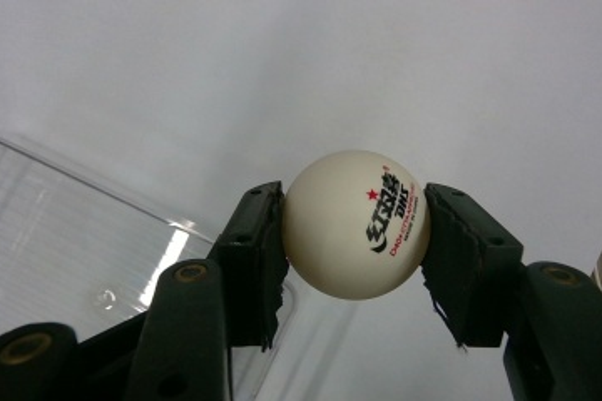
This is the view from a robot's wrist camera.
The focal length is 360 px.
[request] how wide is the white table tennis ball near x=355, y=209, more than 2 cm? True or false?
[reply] True
